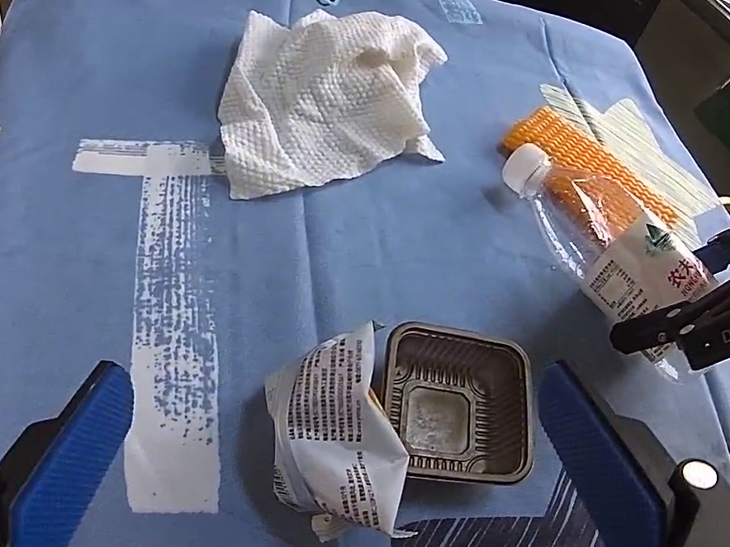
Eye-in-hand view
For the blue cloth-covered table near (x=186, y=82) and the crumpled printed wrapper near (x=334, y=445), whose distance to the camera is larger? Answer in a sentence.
For the blue cloth-covered table near (x=186, y=82) versus the crumpled printed wrapper near (x=334, y=445), the deeper object is the blue cloth-covered table.
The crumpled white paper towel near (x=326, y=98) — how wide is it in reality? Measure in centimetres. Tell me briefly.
The crumpled white paper towel near (x=326, y=98) measures 12.7 centimetres across.
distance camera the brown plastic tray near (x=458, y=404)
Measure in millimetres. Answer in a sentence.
Along the camera's viewing axis, the brown plastic tray near (x=458, y=404) is 224 millimetres out.
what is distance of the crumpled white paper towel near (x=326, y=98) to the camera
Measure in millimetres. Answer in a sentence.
From where the picture was taken, the crumpled white paper towel near (x=326, y=98) is about 308 millimetres away.
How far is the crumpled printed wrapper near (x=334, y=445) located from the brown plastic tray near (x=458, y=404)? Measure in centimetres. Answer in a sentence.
The direct distance between the crumpled printed wrapper near (x=334, y=445) and the brown plastic tray near (x=458, y=404) works out to 8.2 centimetres.
